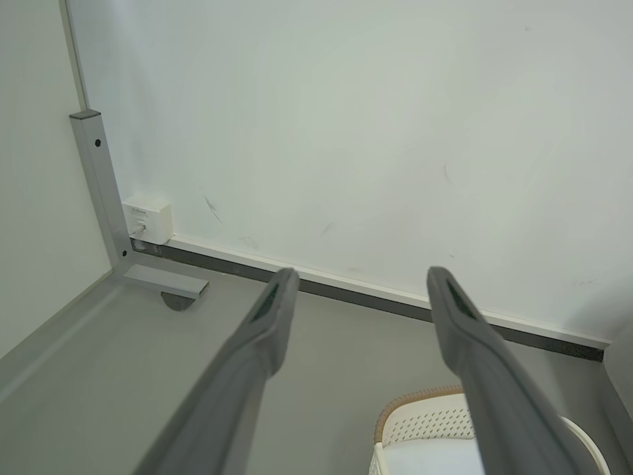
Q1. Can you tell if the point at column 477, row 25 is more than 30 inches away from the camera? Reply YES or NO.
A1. NO

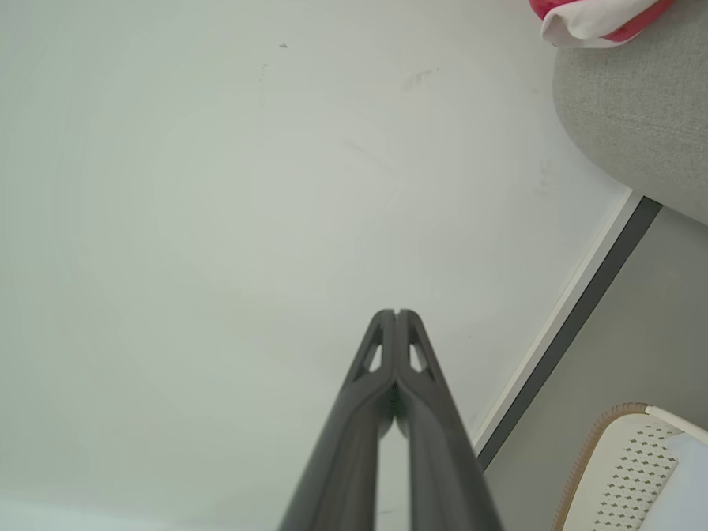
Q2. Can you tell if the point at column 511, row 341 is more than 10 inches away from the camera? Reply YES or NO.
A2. YES

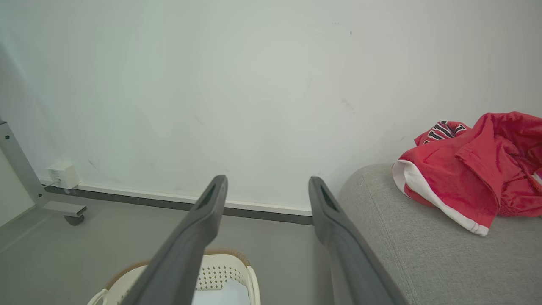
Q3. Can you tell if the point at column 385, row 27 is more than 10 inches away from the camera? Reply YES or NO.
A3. YES

